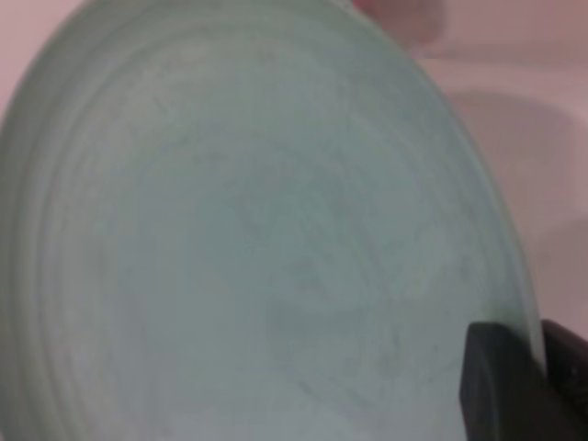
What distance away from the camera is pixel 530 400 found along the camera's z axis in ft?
0.307

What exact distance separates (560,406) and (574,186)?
17.8cm

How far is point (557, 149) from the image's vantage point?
9.88 inches

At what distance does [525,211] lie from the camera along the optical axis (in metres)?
0.258

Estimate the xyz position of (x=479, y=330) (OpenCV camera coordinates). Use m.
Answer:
(0.041, 0.023, 0.121)

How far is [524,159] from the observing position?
26.0 centimetres

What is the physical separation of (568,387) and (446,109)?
20.7 cm

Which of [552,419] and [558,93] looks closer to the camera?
[552,419]

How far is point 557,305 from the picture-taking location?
246 millimetres

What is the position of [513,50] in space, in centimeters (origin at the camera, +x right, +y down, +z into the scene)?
(10.6, -8.3, 26.6)

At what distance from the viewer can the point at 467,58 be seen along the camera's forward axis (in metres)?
0.281

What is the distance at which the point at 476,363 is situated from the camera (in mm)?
115

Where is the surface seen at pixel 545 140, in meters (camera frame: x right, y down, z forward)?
(0.116, -0.038, 0.254)

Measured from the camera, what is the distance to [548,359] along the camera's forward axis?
4.25 inches

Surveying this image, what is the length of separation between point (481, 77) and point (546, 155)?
0.051 metres

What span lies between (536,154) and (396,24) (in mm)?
108

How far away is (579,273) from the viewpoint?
24.1 cm

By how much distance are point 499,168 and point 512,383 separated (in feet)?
0.612

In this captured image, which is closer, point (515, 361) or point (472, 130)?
point (515, 361)
